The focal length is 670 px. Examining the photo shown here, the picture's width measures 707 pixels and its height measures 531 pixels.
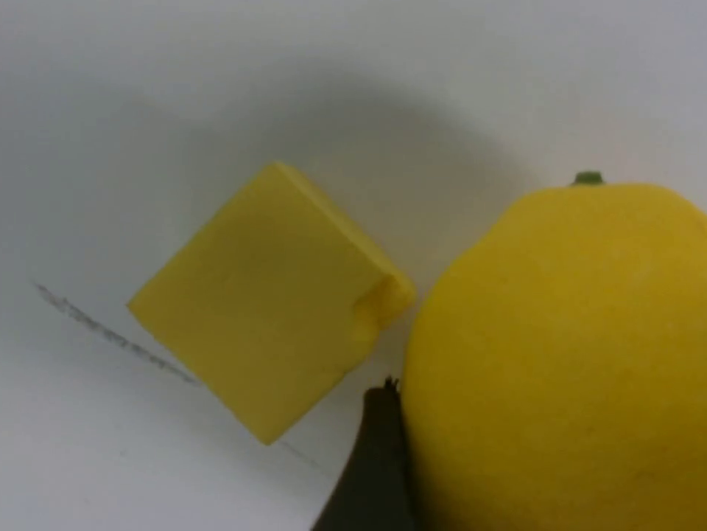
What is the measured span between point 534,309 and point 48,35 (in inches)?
4.37

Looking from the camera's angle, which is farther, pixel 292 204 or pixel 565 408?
pixel 292 204

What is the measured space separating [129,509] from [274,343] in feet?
0.21

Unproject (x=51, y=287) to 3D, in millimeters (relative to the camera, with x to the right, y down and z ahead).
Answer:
(-64, 5, 140)

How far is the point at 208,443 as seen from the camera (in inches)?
5.58

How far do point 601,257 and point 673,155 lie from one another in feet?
0.19

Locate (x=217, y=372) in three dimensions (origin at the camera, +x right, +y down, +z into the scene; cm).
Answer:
(-2.3, 1.8, 11.1)

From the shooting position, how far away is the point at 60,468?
144 millimetres

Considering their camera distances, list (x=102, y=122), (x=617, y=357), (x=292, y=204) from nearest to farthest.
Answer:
(x=617, y=357), (x=292, y=204), (x=102, y=122)

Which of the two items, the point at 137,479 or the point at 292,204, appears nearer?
the point at 292,204

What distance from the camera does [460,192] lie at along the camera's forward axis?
133mm

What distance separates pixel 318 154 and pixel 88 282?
56mm

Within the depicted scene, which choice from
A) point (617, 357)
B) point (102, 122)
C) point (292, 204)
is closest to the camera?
point (617, 357)

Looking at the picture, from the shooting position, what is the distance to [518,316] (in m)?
0.08

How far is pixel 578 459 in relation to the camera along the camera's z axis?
75 mm

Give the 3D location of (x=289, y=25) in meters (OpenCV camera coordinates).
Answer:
(-0.012, -0.046, 0.130)

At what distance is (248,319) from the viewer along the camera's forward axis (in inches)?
4.34

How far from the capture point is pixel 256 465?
0.14m

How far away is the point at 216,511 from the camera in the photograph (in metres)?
0.14

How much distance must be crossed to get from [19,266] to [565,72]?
0.12 m

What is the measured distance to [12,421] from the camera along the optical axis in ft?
0.47

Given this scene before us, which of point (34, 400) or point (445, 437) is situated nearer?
point (445, 437)

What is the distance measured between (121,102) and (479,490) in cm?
10.2
